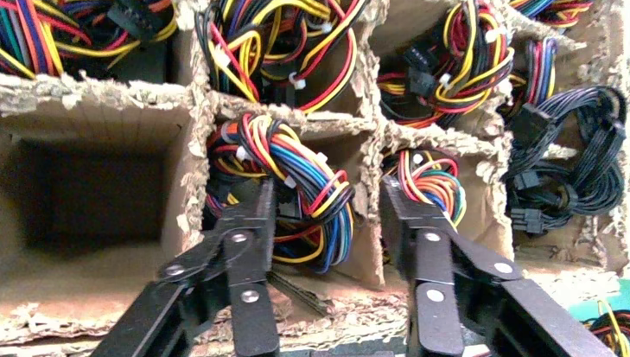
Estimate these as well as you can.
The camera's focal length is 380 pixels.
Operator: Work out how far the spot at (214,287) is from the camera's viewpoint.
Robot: Roughly 9.5 centimetres from the viewpoint.
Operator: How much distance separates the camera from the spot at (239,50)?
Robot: 17.5 centimetres.
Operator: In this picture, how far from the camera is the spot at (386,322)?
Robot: 17.6 centimetres from the camera.
